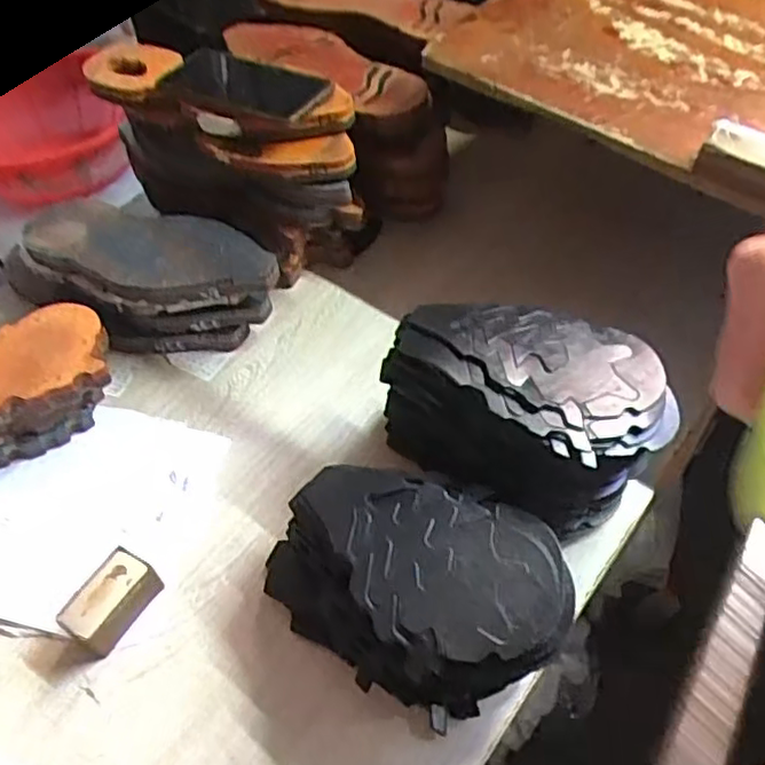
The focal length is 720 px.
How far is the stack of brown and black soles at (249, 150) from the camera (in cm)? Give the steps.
Edges: (87, 61), (375, 238)
True span ≈ 36.2 cm
Span in pixels = √((375 − 87)² + (238 − 61)²) = 338 px
Depth = focal length × true span / span in pixels = 720 × 36.2 / 338 = 77.1 cm
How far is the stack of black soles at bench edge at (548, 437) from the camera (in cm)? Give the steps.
Edges: (402, 318), (658, 452)
True span ≈ 21.8 cm
Span in pixels = √((658 − 402)² + (452 − 318)²) = 289 px
Depth = focal length × true span / span in pixels = 720 × 21.8 / 289 = 54.3 cm
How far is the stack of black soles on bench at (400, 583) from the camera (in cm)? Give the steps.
Edges: (289, 501), (557, 651)
True span ≈ 20.7 cm
Span in pixels = √((557 − 289)² + (651 − 501)²) = 307 px
Depth = focal length × true span / span in pixels = 720 × 20.7 / 307 = 48.5 cm
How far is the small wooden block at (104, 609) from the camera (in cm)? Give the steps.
Edges: (144, 560), (76, 641)
True span ≈ 7.9 cm
Span in pixels = √((144 − 76)² + (641 − 560)²) = 106 px
Depth = focal length × true span / span in pixels = 720 × 7.9 / 106 = 53.7 cm
